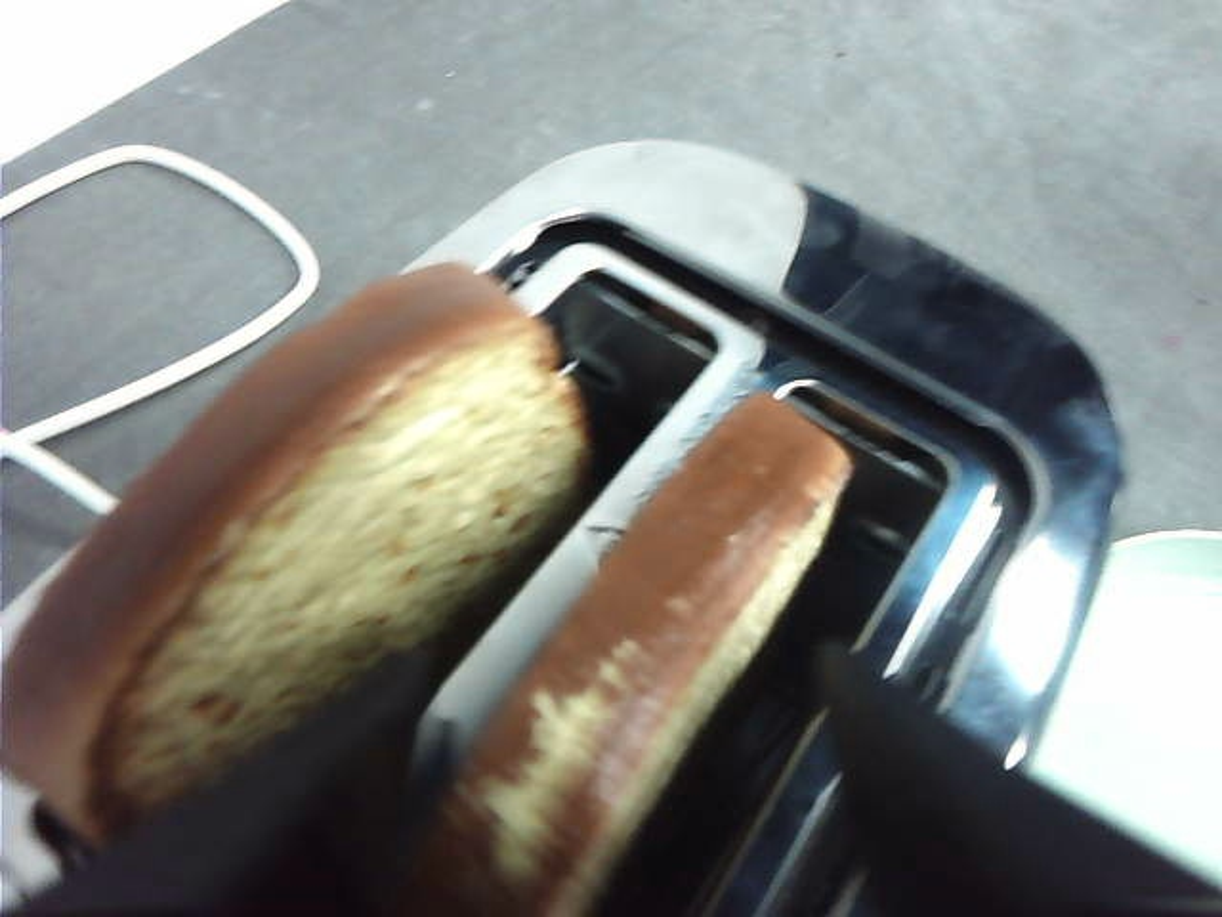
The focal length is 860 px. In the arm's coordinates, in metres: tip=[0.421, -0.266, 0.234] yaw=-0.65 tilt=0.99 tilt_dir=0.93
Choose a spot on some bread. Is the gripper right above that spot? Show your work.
Bread: pixel (659, 631)
Spot straight below the gripper: (632, 667)
Error right in the image ≈ 0.003 m
Error up in the image ≈ -0.004 m
Image right, in the arm's axes = (cos(yaw), sin(yaw)) = (cos(-0.65), sin(-0.65)) = (0.796, -0.605)
Image up, in the arm's axes = (-sin(yaw), cos(yaw)) = (0.605, 0.796)
Move = error right · image right + error up · image up = 0.003 · (0.796, -0.605) + (-0.004) · (0.605, 0.796) = (0.000, -0.005) m
Target = tip + move = (0.421, -0.266) + (0.000, -0.005) = (0.421, -0.271) m
Distance to move = √(0.000² + (-0.005)²) = 0.005 m
Lined up (within 0.02 m)? 0.005 < 0.02, so yes
